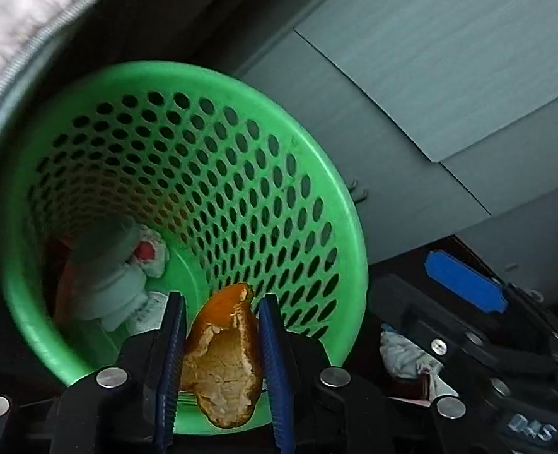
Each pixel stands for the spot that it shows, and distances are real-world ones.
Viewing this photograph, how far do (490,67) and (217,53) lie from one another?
0.446 m

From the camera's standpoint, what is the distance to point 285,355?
3.73 inches

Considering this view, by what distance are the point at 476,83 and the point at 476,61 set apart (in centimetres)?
4.1

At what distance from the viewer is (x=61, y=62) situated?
214mm

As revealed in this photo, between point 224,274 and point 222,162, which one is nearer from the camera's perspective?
point 222,162

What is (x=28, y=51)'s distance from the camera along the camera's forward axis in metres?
0.142

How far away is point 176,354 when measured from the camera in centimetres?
9.4

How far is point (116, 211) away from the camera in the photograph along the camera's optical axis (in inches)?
16.53

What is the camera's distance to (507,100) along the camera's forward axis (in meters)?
0.521

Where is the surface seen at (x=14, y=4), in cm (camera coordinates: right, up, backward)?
(-12.9, 11.3, -13.8)

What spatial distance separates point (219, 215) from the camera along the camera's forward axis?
16.48 inches

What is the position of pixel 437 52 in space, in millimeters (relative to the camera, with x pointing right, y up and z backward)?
(232, 238, -475)

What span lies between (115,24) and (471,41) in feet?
1.488

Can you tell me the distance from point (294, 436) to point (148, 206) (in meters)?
0.402

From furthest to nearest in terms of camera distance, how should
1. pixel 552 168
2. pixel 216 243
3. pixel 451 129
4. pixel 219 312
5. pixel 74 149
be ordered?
pixel 552 168, pixel 451 129, pixel 216 243, pixel 74 149, pixel 219 312

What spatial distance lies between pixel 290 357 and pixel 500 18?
1.748 ft

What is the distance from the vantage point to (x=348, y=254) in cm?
31.3

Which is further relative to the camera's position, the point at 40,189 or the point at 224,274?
the point at 224,274

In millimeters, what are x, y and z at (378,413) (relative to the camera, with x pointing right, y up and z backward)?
(22, -38, -72)

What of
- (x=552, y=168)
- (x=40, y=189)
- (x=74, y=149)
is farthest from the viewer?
(x=552, y=168)

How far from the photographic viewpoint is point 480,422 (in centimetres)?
6.7

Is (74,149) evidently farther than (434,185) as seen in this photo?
No

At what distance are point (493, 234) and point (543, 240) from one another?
370mm
